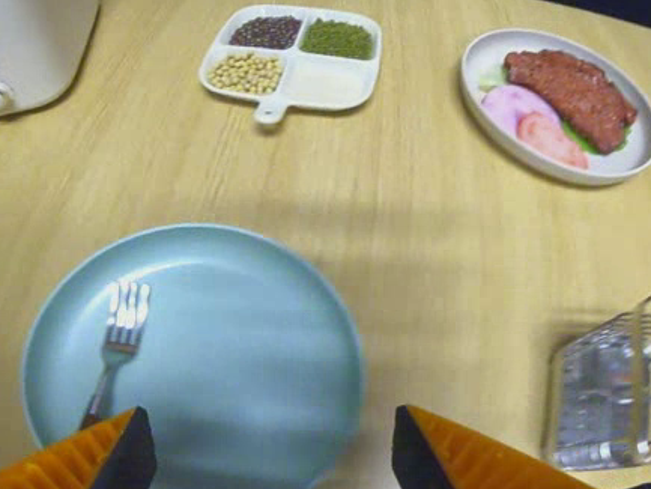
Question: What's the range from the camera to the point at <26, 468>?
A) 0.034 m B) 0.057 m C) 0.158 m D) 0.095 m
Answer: D)

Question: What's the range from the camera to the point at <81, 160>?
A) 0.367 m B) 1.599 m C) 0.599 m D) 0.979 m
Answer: A)

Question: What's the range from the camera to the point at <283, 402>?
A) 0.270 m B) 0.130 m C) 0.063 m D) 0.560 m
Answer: A)

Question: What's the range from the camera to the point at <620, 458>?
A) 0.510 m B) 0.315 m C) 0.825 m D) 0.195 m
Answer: D)

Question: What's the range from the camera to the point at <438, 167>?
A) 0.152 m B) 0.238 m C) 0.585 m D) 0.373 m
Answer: D)

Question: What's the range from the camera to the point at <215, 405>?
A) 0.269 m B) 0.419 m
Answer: A)

